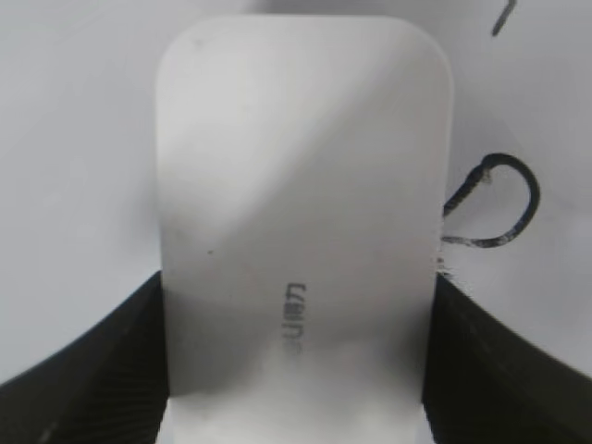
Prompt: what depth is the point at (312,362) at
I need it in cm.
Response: 10.5

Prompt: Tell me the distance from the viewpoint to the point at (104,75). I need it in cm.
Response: 15.3

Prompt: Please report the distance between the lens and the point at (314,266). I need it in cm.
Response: 10.0

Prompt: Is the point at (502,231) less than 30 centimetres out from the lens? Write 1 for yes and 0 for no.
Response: 1

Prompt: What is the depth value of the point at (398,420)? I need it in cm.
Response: 11.0

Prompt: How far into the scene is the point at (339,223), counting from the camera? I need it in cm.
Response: 9.9

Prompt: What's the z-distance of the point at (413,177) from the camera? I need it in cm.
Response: 9.7

